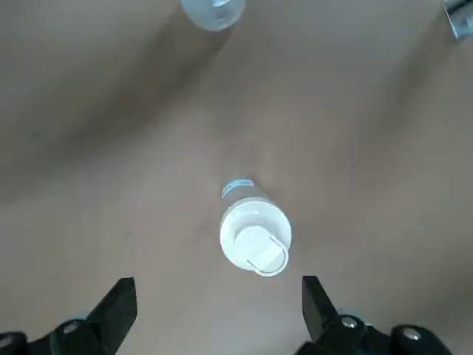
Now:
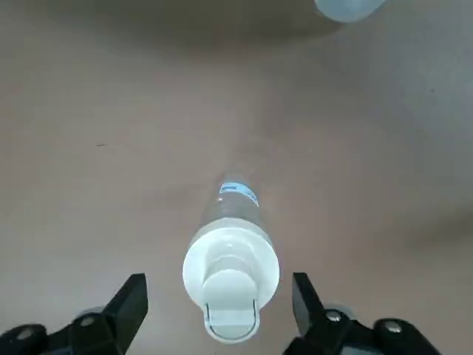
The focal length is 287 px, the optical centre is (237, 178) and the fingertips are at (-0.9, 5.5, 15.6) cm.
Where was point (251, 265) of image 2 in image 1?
[262, 221]
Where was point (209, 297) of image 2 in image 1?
[246, 254]
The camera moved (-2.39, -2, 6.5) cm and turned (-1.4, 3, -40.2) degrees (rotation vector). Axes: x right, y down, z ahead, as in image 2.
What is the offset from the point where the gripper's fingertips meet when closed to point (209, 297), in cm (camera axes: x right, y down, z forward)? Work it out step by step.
Match in image 1: (246, 254)
Lens distortion: small
Corrected for the turn = (246, 254) rotated by (1.4, -3, 40.2) degrees = (183, 230)
Disparity in y = 230 − 297 = -67 px
Pixels from centre = 230 − 178 = 52 px
Depth = (focal length × move down − pixels from centre × move ahead) / disparity = (287 × (-2) − 52 × 6.5) / (-67) = (-574 − 338) / (-67) = -912 / (-67) = 13.6 cm
Right of the camera = (x − centre x) × depth / focal length = (209 − 237) × 13.6 / 287 = -1.3 cm
Down from the camera = (y − centre y) × depth / focal length = (297 − 178) × 13.6 / 287 = 5.6 cm
From the fingertips = (right, down, depth) − fingertips = (-1.3, 5.6, 13.6) − (-0.9, 5.5, 15.6) = (-0.4, 0.1, -2.0) cm
Between the fingers? yes
